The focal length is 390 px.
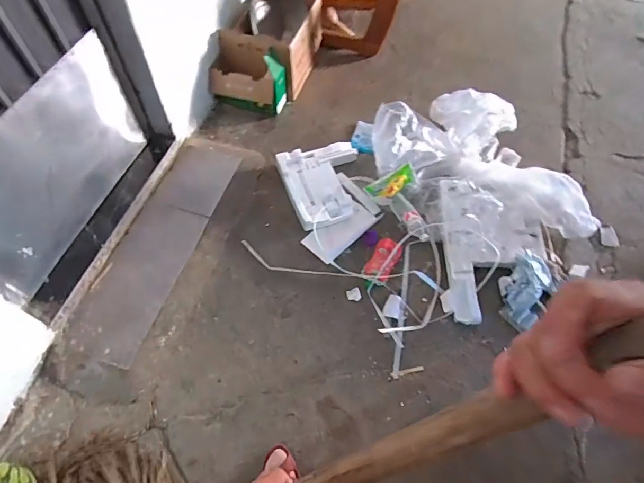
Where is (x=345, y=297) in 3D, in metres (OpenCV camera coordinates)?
(0.082, 0.205, 1.413)

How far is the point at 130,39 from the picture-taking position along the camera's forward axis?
50.56 inches

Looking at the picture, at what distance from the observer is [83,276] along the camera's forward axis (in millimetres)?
1344

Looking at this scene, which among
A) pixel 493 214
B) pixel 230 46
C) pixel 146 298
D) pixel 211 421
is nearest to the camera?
pixel 211 421

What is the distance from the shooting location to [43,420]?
1.157m

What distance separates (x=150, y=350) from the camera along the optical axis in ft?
4.134

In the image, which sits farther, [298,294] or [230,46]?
[230,46]

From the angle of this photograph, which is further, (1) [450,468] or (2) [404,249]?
(2) [404,249]

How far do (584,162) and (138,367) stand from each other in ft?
6.989

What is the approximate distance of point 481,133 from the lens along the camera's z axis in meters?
1.767

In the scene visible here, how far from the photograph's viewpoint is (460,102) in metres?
1.766

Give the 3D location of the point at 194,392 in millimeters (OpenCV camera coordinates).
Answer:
(-414, 488, 1233)

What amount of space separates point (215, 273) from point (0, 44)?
901 mm

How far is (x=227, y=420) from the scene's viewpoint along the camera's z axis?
1.193 meters

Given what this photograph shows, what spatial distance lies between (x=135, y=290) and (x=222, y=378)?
16.94 inches

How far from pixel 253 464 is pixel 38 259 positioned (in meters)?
0.959

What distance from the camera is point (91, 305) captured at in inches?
51.62

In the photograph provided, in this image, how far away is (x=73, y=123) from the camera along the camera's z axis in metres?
1.218

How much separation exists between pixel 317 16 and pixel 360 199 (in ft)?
3.594

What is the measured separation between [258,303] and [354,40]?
1551 millimetres

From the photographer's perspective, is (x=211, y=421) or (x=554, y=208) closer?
(x=211, y=421)

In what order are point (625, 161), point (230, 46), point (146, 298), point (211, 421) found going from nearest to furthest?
point (211, 421) → point (146, 298) → point (230, 46) → point (625, 161)

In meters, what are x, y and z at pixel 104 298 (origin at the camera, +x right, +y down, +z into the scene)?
(-0.763, 0.201, 1.314)
